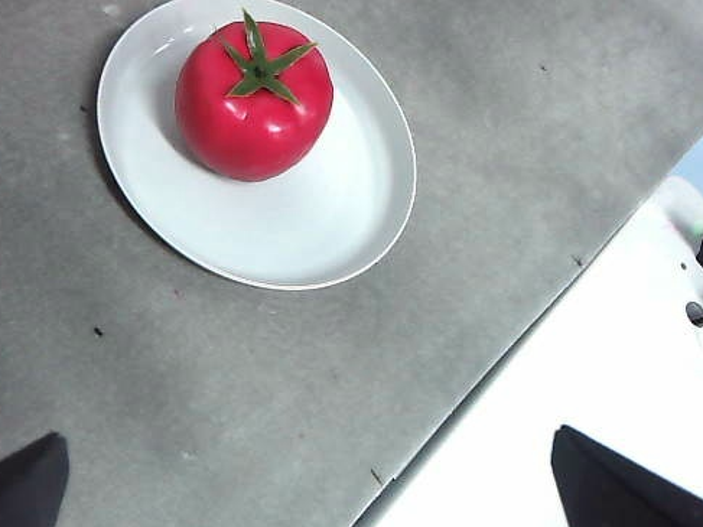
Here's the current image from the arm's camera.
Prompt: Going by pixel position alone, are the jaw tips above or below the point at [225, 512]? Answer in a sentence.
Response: The jaw tips appear above the point at [225, 512] in the shot.

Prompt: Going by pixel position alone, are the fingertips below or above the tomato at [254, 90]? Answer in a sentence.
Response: The fingertips appear below the tomato at [254, 90] in the picture.

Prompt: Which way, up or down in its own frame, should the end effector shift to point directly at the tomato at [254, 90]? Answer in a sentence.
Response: You'd move up.

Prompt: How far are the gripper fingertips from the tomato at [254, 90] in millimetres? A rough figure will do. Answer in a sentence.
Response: That's about 238 mm.

